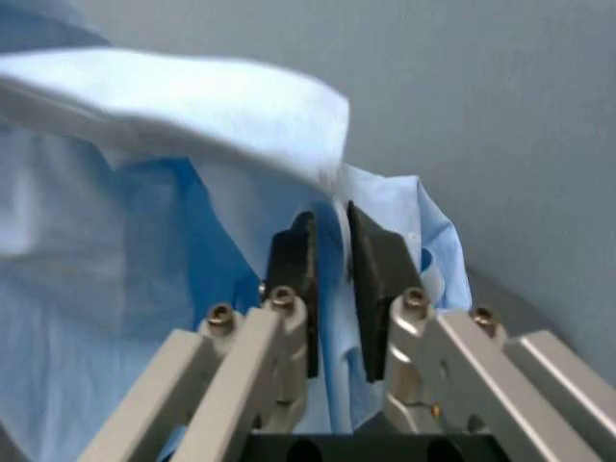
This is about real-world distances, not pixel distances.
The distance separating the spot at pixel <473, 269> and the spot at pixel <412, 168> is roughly 18.2 cm.
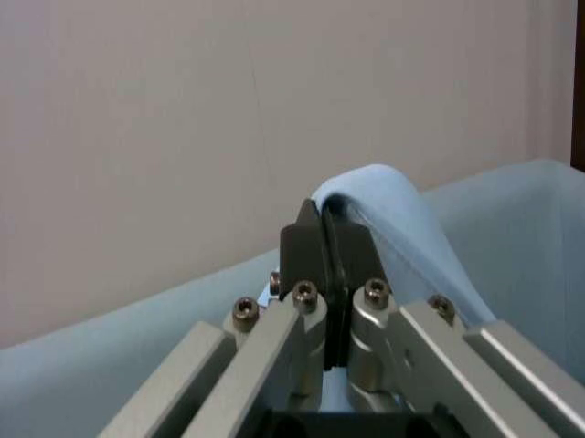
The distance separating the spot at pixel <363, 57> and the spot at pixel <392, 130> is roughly 14.9 cm.
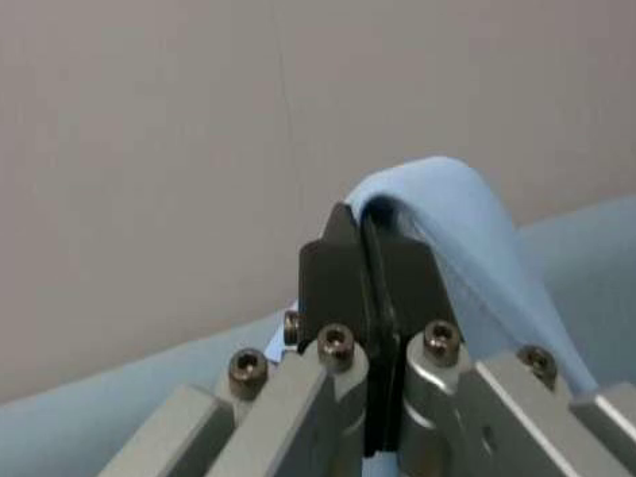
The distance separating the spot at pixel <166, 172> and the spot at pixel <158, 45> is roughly 13.5 cm.
